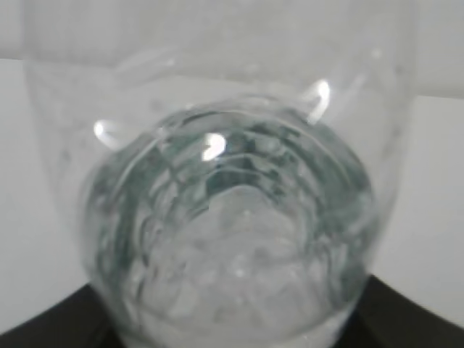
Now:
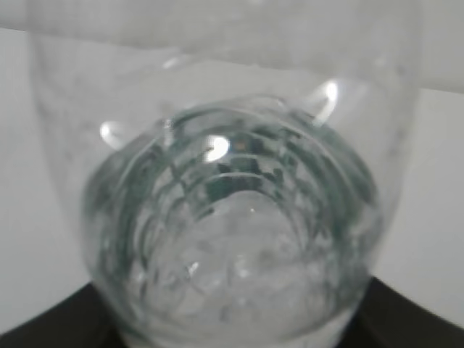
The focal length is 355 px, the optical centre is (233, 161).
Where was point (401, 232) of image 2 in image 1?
[413, 279]
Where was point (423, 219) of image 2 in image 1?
[437, 259]
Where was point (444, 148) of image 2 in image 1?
[451, 164]
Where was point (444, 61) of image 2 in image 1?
[439, 64]
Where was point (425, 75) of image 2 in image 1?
[419, 81]
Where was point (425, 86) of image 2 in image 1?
[420, 92]
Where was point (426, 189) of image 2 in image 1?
[436, 218]
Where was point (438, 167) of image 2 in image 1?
[447, 189]
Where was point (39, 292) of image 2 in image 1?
out of view
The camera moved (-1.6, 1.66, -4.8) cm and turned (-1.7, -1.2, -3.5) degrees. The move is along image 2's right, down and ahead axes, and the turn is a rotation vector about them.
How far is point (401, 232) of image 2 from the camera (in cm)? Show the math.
In image 1: (413, 279)
Lens distortion: small
Corrected for the turn = (413, 279) rotated by (1.7, 1.2, 3.5) degrees = (413, 280)
Disparity in y = 280 − 232 = 48 px
Pixels from centre = 280 − 161 = 119 px
Depth = (focal length × move down − pixels from centre × move ahead) / disparity = (355 × 1.66 − 119 × (-4.8)) / 48 = (589.3 − (-571.2)) / 48 = 1160.5 / 48 = 24.2 cm
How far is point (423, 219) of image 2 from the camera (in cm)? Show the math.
In image 1: (437, 259)
Lens distortion: small
Corrected for the turn = (437, 259) rotated by (1.7, 1.2, 3.5) degrees = (439, 261)
Disparity in y = 261 − 219 = 42 px
Pixels from centre = 261 − 161 = 100 px
Depth = (focal length × move down − pixels from centre × move ahead) / disparity = (355 × 1.66 − 100 × (-4.8)) / 42 = (589.3 − (-480)) / 42 = 1069.3 / 42 = 25.5 cm
